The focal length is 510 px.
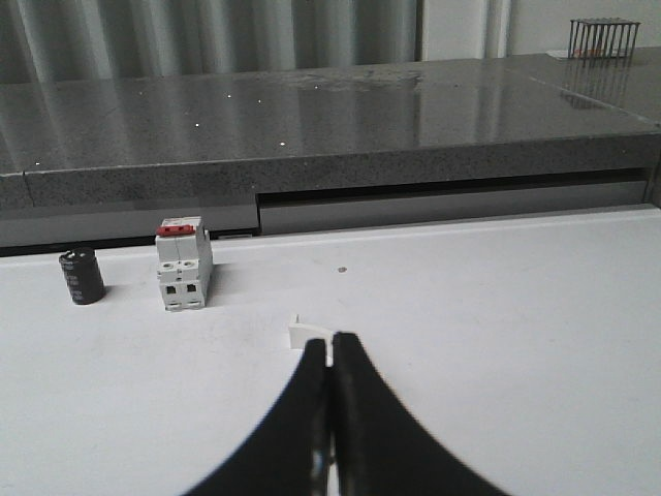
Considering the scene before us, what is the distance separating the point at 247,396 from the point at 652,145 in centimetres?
50.6

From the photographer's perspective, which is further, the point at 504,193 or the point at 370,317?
the point at 504,193

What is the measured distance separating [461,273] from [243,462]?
0.453m

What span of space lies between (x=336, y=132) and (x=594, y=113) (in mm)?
325

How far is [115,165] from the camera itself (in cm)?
53.3

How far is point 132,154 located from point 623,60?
918 millimetres

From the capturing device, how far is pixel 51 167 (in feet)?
1.754

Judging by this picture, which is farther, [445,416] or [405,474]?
[445,416]

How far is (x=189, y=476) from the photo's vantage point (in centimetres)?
30.7

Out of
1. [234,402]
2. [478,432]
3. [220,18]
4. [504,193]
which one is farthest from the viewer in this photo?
[220,18]

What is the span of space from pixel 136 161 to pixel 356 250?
25.2 cm

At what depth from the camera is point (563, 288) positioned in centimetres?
46.7

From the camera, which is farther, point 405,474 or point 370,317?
point 370,317

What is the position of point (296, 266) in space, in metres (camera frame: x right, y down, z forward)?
(-0.031, 0.031, 0.526)

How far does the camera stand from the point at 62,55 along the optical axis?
1.013 m

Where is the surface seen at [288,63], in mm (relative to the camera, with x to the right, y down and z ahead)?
(-77, -347, 1026)

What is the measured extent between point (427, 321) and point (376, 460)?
0.375 metres

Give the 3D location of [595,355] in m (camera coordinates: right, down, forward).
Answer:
(0.202, 0.090, 0.386)

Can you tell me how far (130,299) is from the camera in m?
0.484

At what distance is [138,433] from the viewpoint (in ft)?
1.112

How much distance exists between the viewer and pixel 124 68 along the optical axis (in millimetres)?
1026

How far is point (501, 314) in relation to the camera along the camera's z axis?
0.436 m

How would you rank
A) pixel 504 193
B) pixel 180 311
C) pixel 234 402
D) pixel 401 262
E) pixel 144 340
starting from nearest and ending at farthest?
pixel 234 402
pixel 144 340
pixel 180 311
pixel 401 262
pixel 504 193
